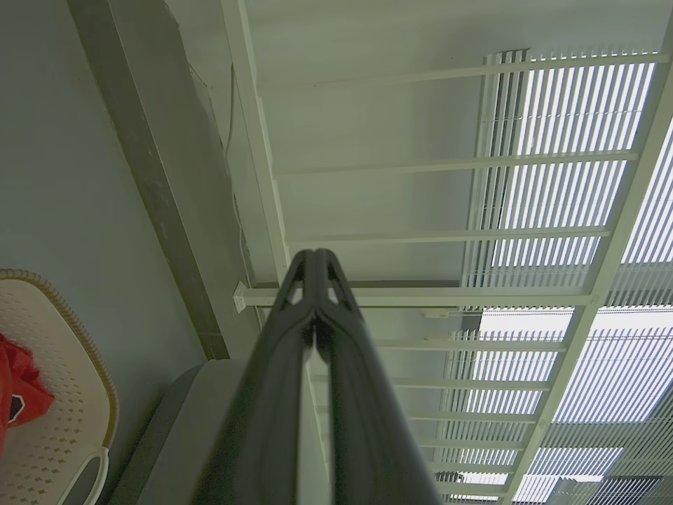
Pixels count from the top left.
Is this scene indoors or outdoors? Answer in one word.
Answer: Indoors
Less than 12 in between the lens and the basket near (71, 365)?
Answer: nope
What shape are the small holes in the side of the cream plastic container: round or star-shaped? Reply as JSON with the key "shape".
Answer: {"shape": "round"}
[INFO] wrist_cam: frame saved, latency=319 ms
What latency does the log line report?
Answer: The log line reports a latency of 319 ms.
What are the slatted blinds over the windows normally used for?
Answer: Blocking or controlling sunlight
